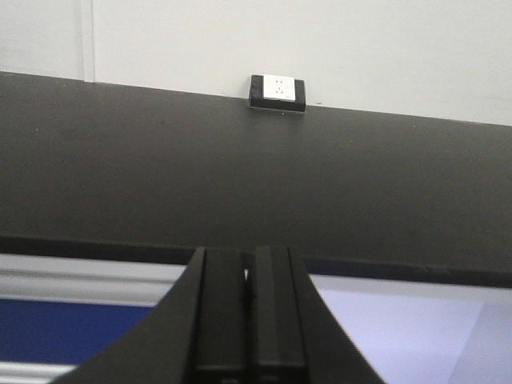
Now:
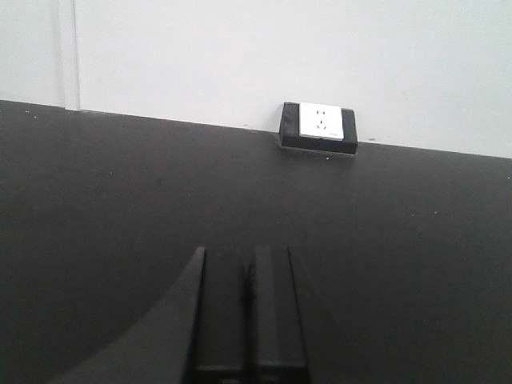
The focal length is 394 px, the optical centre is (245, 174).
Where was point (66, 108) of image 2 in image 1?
[85, 80]
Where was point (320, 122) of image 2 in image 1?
[278, 88]
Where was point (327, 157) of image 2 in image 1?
[283, 113]
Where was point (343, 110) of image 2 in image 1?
[296, 80]
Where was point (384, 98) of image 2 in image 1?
[326, 71]
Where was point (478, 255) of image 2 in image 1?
[371, 160]
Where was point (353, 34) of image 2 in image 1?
[300, 22]
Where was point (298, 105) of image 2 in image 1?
[262, 76]
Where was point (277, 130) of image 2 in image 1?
[247, 97]
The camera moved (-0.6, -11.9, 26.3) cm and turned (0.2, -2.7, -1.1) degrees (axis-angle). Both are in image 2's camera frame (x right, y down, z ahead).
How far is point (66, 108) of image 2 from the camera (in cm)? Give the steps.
In image 1: (85, 80)
Lens distortion: small
Without the rotation = (85, 80) rotated by (-0.2, 2.7, 1.1) degrees = (108, 80)
Shift in x = 108 - 66 = 42 px
Pixels from centre = 108 - 245 = -137 px
Depth = (focal length * move right - pixels from centre * move ahead) / shift = (394 * (-0.6) - (-137) * 26.3) / 42 = (-236.4 - (-3603.1)) / 42 = 3366.7 / 42 = 80.2 cm
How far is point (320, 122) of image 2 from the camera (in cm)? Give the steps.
In image 1: (278, 88)
Lens distortion: small
Without the rotation = (278, 88) rotated by (-0.2, 2.7, 1.1) degrees = (298, 90)
Shift in y = 90 - 122 = -32 px
Pixels from centre = 90 - 174 = -84 px
Depth = (focal length * move down - pixels from centre * move ahead) / shift = (394 * (-11.9) - (-84) * 26.3) / (-32) = (-4688.6 - (-2209.2)) / (-32) = -2479.4 / (-32) = 77.5 cm
